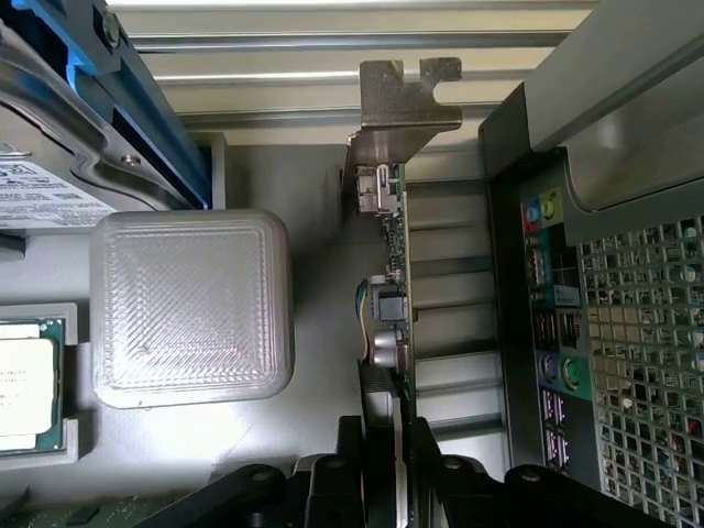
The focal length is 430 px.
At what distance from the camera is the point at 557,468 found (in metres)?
0.19

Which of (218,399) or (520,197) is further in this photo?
(520,197)

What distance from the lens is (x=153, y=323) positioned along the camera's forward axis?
0.195ft

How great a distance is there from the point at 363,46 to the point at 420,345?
6.16 inches

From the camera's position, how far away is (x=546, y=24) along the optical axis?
237 mm

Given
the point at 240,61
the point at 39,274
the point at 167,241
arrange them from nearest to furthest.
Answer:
the point at 167,241
the point at 39,274
the point at 240,61

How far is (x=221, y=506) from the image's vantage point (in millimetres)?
83

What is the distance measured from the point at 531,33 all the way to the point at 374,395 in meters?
0.22

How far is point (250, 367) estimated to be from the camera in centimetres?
6.0

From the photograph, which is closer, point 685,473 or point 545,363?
point 685,473

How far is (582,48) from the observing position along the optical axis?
0.445 ft

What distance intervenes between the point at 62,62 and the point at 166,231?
3.9 cm

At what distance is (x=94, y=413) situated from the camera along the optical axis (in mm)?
185

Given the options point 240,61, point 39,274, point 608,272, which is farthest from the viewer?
point 240,61

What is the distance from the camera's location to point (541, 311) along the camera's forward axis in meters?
0.19

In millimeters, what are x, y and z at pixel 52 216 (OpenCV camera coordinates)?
(-104, -18, 149)

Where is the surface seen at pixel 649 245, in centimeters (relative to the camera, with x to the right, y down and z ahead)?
(9.2, -0.7, 13.2)

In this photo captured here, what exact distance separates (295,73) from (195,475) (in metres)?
0.20

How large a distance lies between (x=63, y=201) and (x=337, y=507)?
12.0 centimetres

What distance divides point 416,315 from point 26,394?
168mm

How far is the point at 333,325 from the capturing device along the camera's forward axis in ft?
0.67

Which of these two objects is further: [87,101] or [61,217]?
[61,217]

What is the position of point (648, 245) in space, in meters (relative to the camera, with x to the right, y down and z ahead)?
(0.092, -0.007, 0.133)
